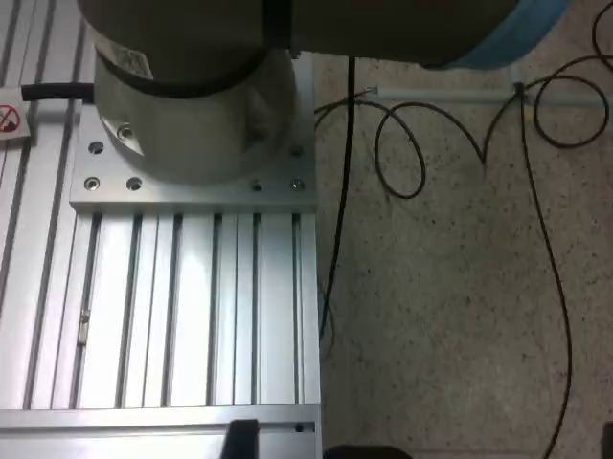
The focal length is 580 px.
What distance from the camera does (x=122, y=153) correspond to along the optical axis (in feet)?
1.438

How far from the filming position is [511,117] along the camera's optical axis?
1.457 m

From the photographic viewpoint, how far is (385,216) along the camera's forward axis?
1.335 m

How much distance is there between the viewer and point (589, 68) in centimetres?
153.3

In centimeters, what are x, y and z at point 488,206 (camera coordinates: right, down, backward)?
(42.2, -5.9, -136.0)

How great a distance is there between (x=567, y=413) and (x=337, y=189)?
66.7cm

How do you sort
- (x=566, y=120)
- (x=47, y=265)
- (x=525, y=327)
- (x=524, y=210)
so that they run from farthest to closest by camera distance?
1. (x=566, y=120)
2. (x=524, y=210)
3. (x=525, y=327)
4. (x=47, y=265)

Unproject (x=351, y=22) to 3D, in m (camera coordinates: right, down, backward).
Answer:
(0.020, -0.090, -0.255)

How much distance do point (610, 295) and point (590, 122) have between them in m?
0.442

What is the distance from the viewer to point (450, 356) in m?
1.226

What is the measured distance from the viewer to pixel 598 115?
147.1 centimetres

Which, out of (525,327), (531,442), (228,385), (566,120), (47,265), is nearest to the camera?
(228,385)

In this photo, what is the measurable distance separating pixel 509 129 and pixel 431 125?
0.192 meters

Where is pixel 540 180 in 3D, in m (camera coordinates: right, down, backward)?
(0.557, -0.121, -1.397)

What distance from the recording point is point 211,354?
0.419 metres

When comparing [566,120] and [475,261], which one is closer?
[475,261]

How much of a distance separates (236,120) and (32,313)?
0.201 m

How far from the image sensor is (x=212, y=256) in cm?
44.5

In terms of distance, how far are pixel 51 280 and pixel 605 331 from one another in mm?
1195

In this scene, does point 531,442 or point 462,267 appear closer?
point 531,442

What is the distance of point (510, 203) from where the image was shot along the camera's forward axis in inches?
53.87

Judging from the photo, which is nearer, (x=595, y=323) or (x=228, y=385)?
(x=228, y=385)

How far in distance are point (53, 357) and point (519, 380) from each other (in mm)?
1042
